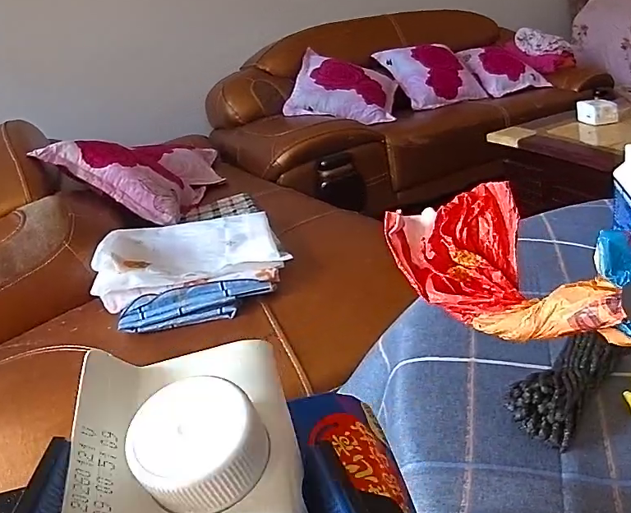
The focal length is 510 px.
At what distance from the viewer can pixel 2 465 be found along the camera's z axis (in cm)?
65.8

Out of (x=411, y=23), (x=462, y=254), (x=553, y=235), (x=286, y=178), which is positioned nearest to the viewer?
(x=462, y=254)

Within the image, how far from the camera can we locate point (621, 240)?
184mm

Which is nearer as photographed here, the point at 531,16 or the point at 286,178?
the point at 286,178

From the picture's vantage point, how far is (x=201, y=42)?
2471mm

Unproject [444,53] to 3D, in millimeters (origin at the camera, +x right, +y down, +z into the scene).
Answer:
(732, -1079, 2520)

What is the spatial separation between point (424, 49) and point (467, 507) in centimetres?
263.8

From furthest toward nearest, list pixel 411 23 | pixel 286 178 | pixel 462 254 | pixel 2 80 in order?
pixel 411 23 → pixel 2 80 → pixel 286 178 → pixel 462 254

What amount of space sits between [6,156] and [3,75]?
3.867 ft

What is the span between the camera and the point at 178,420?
0.097 m

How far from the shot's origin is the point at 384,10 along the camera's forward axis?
9.509 ft

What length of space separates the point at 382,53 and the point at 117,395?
269.0 centimetres

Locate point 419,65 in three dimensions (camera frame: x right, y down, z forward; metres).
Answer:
(0.563, -0.962, 2.420)

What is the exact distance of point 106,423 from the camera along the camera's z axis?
10.6 cm

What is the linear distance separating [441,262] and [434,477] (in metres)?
0.113

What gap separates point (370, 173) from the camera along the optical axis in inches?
78.47

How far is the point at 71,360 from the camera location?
2.736 ft

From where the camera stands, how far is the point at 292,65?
2.398m

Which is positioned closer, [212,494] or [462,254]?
[212,494]

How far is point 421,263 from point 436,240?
1.3cm

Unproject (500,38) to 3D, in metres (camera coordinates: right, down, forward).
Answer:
(1.237, -1.381, 2.870)

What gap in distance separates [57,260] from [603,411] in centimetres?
107.9
